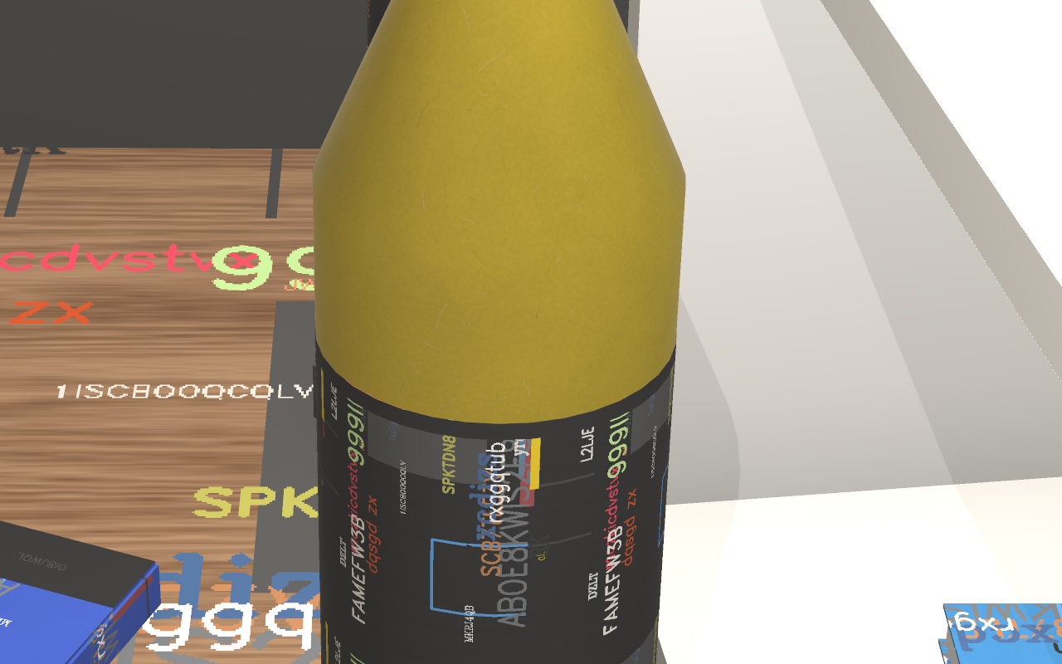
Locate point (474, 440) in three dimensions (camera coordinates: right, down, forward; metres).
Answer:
(-0.011, 0.022, 0.517)

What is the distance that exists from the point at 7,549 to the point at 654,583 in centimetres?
21.9

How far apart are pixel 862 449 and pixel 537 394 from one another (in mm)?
241

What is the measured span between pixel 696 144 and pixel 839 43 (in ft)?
0.147

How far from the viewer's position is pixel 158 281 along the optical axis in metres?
0.860

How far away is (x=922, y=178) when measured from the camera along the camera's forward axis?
2.271 ft

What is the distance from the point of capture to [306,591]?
0.716m

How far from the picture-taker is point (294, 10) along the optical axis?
1112 mm

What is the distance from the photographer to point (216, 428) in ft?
2.576

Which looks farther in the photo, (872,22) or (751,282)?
(751,282)

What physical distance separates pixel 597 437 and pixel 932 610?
0.661ft

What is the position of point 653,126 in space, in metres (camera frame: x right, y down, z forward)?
(0.024, -0.041, 0.515)

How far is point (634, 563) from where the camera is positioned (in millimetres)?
551

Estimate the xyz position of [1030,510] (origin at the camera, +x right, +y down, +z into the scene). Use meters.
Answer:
(0.141, 0.051, 0.736)

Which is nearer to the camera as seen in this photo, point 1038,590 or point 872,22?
point 872,22

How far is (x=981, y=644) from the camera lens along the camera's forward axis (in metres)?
0.662

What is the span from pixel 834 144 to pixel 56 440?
0.833 feet

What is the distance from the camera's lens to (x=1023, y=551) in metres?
0.719

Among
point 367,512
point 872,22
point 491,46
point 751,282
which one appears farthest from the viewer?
point 751,282

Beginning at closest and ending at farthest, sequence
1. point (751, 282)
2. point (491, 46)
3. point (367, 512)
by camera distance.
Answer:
1. point (491, 46)
2. point (367, 512)
3. point (751, 282)

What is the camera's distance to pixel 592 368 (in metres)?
0.515

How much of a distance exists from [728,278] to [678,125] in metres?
0.049

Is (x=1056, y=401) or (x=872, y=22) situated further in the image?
(x=1056, y=401)
